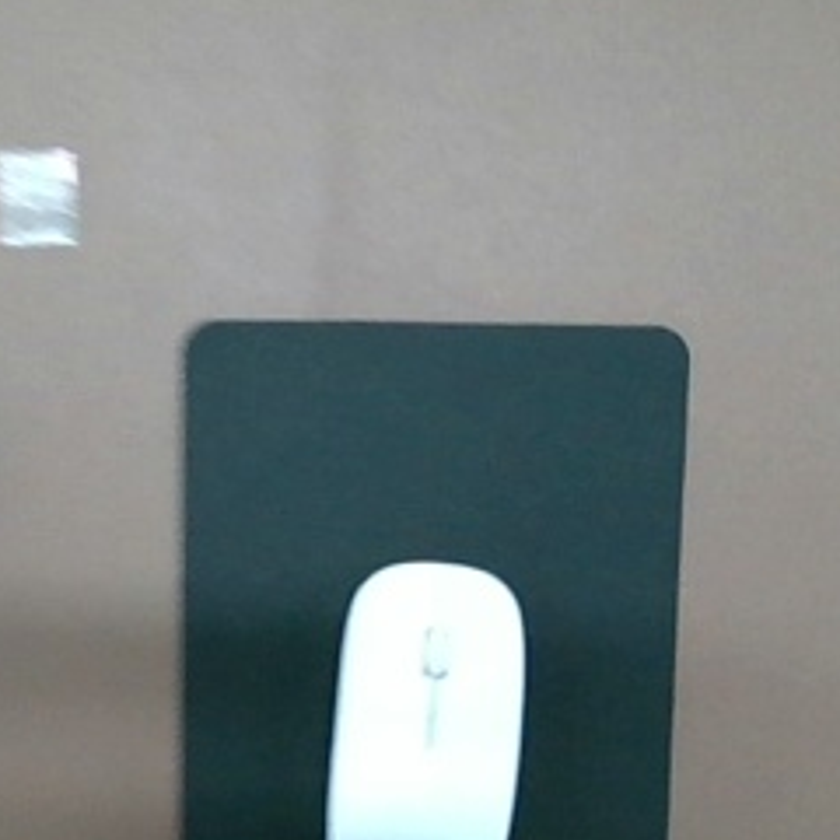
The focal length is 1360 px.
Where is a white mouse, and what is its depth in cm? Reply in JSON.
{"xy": [421, 785], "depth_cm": 44.0}
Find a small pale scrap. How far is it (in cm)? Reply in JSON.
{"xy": [33, 180], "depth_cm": 42.6}
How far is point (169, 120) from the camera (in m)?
0.42
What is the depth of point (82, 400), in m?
0.43
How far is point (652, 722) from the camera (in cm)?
44.4
